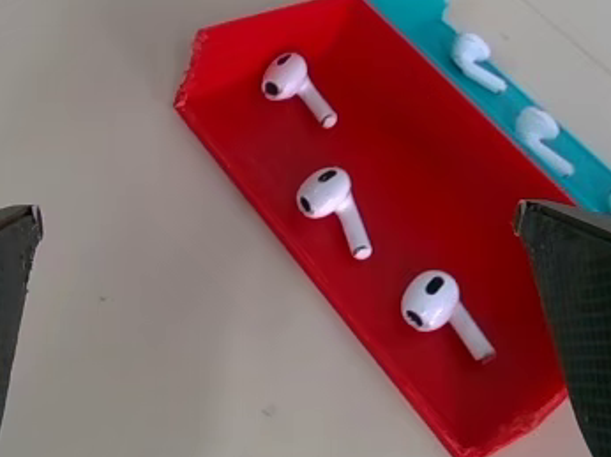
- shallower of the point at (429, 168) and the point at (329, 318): point at (329, 318)
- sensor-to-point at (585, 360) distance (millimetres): 89
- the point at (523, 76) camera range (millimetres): 343
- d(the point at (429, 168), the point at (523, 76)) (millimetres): 106
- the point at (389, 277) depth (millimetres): 238
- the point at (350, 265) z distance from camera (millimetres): 236
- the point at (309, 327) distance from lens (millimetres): 220
